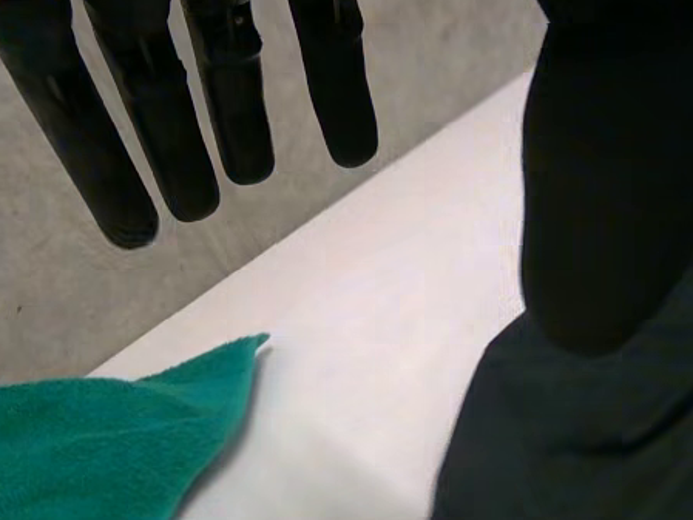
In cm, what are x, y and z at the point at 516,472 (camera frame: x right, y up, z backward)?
(8.2, -10.3, -28.8)

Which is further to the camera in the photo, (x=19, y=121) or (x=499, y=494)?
(x=19, y=121)

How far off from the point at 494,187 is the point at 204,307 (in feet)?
1.08

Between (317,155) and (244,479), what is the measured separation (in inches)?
18.42

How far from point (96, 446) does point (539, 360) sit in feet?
0.84

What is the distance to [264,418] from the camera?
41.6 cm

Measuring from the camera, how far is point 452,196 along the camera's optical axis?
609 millimetres

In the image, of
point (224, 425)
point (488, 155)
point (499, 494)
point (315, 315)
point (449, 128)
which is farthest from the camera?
point (449, 128)

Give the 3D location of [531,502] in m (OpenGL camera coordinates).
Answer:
(0.085, -0.111, -0.272)

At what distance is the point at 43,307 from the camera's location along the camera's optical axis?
24.26 inches

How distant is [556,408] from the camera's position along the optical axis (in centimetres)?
31.0

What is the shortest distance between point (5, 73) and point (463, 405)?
52.3cm

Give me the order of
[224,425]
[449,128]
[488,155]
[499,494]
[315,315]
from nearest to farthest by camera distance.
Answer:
[499,494]
[224,425]
[315,315]
[488,155]
[449,128]

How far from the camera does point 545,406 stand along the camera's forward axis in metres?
0.31

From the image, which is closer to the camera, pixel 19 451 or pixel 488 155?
pixel 19 451

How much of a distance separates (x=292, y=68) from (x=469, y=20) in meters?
0.28

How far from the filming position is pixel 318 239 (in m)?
0.68

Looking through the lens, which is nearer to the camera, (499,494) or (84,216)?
(499,494)

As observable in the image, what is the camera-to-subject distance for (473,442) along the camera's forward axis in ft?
1.02

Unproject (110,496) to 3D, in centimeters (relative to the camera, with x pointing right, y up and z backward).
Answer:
(-13.3, -13.3, -32.9)

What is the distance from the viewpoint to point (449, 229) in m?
0.55

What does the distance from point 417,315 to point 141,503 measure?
22.5cm

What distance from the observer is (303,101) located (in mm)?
731
